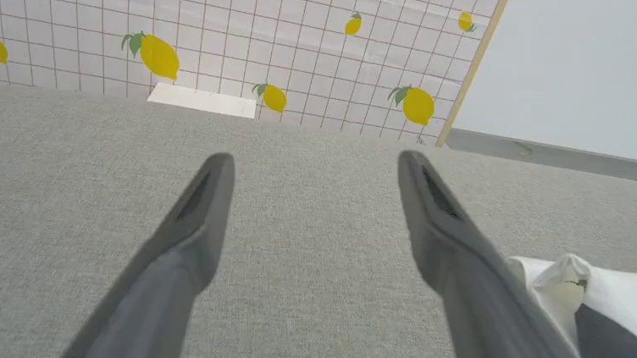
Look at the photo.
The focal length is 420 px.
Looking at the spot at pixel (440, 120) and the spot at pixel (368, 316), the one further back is the spot at pixel (440, 120).
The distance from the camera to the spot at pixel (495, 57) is 111.5cm.
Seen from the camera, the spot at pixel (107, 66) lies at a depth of 86.0cm.
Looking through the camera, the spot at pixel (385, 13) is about 84.5cm away.
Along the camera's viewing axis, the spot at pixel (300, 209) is 31.7cm out.
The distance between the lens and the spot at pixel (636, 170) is 141.6cm.
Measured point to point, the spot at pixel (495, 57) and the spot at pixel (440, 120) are 28.3cm apart.
